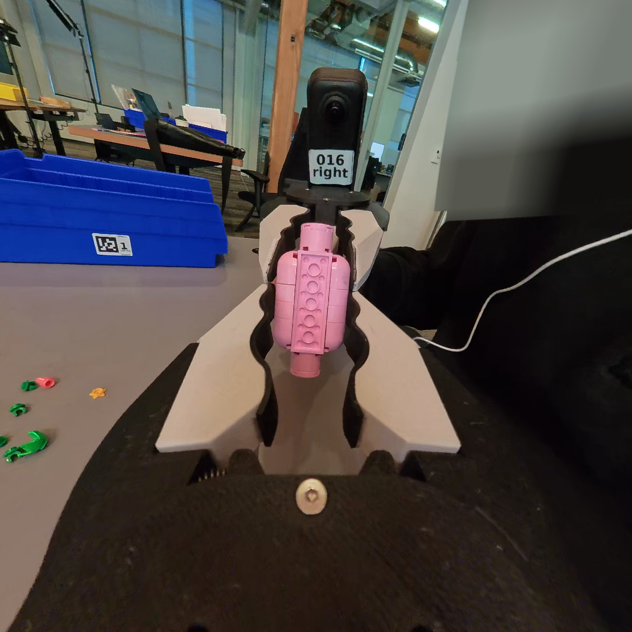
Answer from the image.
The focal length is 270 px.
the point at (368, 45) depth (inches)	169.1
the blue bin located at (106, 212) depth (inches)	13.1
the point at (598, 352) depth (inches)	6.4
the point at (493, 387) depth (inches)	8.8
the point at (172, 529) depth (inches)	1.8
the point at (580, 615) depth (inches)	1.6
